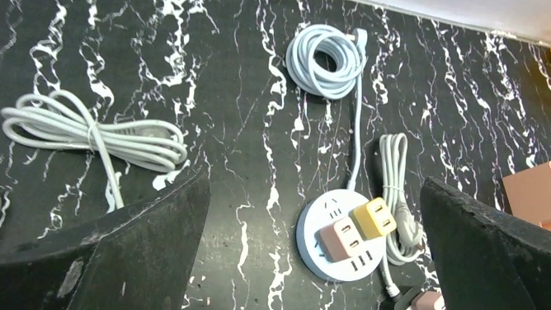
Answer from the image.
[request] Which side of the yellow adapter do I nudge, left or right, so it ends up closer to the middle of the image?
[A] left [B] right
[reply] [B] right
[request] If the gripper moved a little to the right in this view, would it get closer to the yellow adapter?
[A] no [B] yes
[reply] [B] yes
